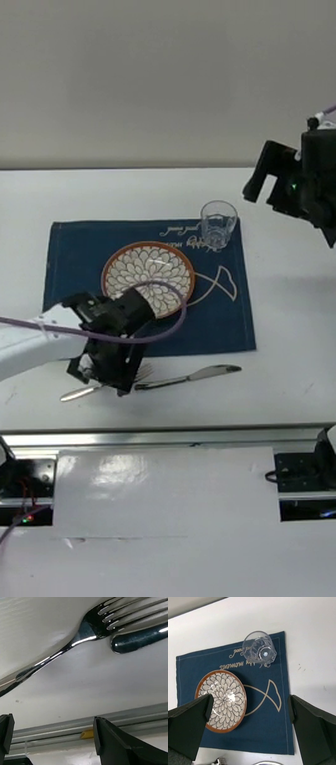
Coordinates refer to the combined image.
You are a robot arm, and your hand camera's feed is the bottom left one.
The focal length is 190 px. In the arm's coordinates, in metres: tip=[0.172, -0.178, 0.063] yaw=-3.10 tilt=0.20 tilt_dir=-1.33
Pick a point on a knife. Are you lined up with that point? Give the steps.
Knife: at (157, 630)
Where the gripper would land: (56, 680)
Gap right in the image: about 0.080 m
Gap up in the image: about 0.055 m
Image right, in the arm's axes = (cos(yaw), sin(yaw)) = (cos(-3.10), sin(-3.10)) = (-0.999, -0.042)
Image up, in the arm's axes = (-sin(yaw), cos(yaw)) = (0.042, -0.999)
Move = gap right * image right + gap up * image up = 0.080 * (-0.999, -0.042) + 0.055 * (0.042, -0.999) = (-0.078, -0.058) m
New position = tip + move = (0.172, -0.178) + (-0.078, -0.058) = (0.094, -0.236) m
Length of the move = sqrt((-0.078)^2 + (-0.058)^2) = 0.097 m
Lined up (within 0.02 m)? 0.097 >= 0.02, so no
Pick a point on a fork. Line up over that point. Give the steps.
Fork: at (50, 658)
Where the gripper would land: (56, 680)
Gap right in the image: about -0.005 m
Gap up in the image: about 0.027 m
Image right, in the arm's axes = (cos(yaw), sin(yaw)) = (cos(-3.10), sin(-3.10)) = (-0.999, -0.042)
Image up, in the arm's axes = (-sin(yaw), cos(yaw)) = (0.042, -0.999)
Move = gap right * image right + gap up * image up = -0.005 * (-0.999, -0.042) + 0.027 * (0.042, -0.999) = (0.006, -0.027) m
New position = tip + move = (0.172, -0.178) + (0.006, -0.027) = (0.178, -0.205) m
Length of the move = sqrt(0.006^2 + (-0.027)^2) = 0.028 m
Lined up to begin with (within 0.02 m)? 0.028 >= 0.02, so no
